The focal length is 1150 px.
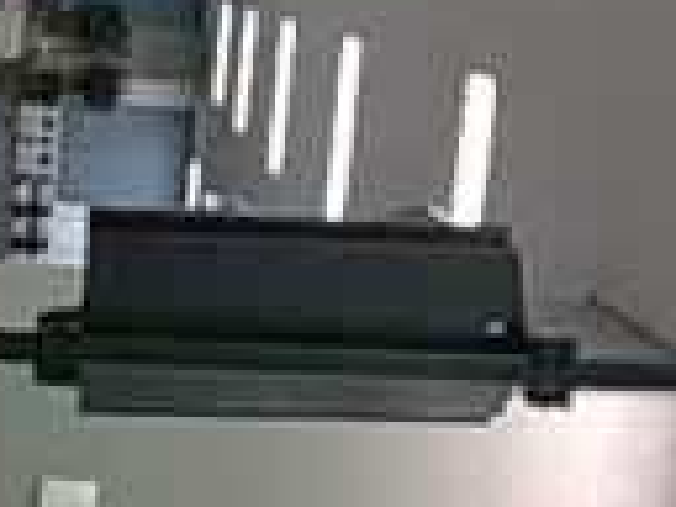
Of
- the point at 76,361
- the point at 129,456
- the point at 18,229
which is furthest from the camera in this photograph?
the point at 18,229

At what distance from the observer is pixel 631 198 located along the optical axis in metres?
3.244

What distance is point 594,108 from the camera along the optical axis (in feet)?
11.377

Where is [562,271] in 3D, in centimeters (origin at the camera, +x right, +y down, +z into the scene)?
(67.5, 4.8, 365.4)

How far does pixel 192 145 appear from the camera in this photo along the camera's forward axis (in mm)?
11320

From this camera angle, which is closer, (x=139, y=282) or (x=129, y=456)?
(x=139, y=282)

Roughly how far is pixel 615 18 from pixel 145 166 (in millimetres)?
8368

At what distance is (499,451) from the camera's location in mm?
2627

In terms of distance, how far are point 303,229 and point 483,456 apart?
101.4 centimetres

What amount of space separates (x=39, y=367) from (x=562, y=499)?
1426mm

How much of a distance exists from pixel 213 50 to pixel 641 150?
831.7cm

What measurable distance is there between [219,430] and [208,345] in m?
0.837

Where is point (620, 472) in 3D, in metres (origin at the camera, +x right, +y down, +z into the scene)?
(0.614, 0.479, 2.696)

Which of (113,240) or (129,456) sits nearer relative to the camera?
(113,240)

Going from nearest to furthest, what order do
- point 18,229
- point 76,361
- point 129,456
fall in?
point 76,361, point 129,456, point 18,229

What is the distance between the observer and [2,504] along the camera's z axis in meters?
2.433

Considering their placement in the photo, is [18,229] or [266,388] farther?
[18,229]

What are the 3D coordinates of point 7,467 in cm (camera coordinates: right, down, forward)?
(-70.4, 45.4, 241.8)

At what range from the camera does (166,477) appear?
2492mm

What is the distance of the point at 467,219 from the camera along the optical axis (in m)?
4.490

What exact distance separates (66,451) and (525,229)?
1.986 meters

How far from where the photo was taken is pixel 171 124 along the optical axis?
442.51 inches

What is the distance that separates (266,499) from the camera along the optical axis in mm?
2547
